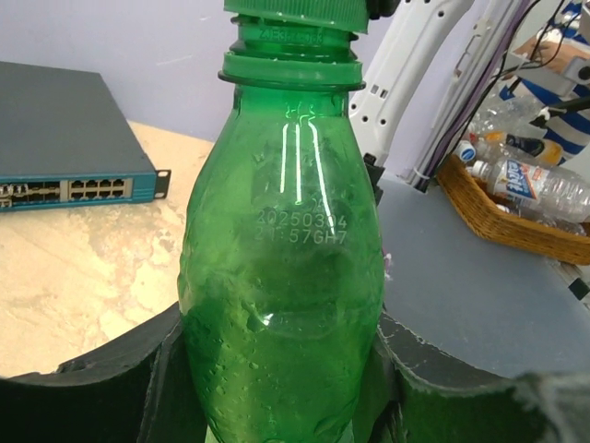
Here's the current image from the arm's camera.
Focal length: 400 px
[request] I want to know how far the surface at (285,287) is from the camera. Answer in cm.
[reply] 8.2 centimetres.
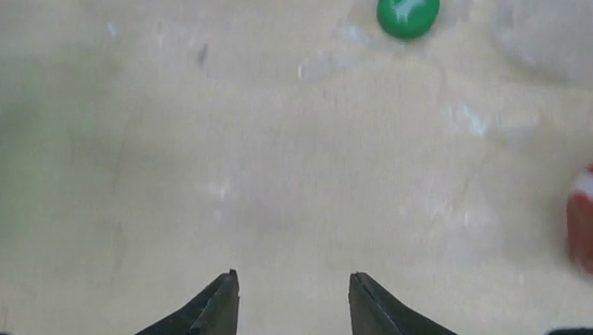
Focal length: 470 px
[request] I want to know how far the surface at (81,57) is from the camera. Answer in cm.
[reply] 25.5 centimetres.
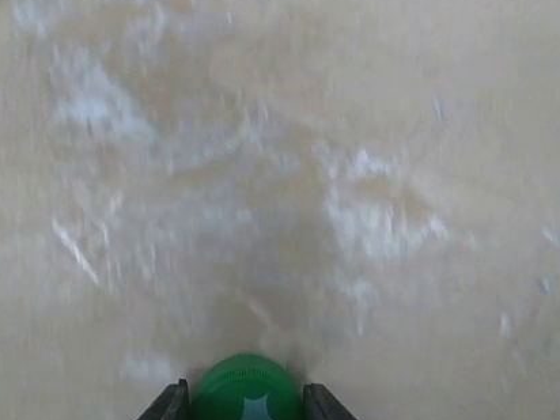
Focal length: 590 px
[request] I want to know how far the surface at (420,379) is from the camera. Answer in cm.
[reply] 15.5 centimetres.
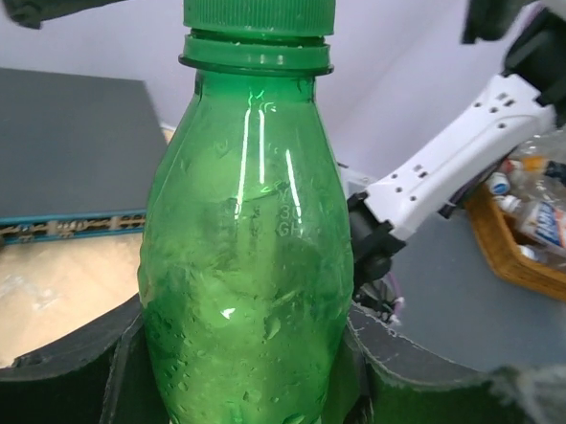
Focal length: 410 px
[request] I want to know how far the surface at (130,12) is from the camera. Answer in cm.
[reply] 62.1 centimetres.
